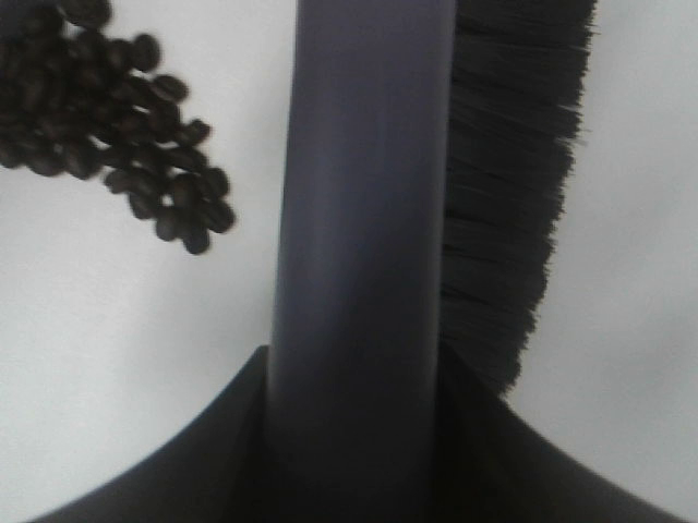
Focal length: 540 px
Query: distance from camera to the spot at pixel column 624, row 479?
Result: Somewhere near 0.168 meters.
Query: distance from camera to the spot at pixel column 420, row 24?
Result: Somewhere near 0.089 meters.
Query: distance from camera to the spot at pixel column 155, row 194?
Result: Somewhere near 0.139 meters.
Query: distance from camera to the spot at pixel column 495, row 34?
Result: Somewhere near 0.132 meters.
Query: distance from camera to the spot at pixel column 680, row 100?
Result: Somewhere near 0.148 meters.
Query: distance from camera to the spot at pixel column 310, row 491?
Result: Somewhere near 0.081 meters.
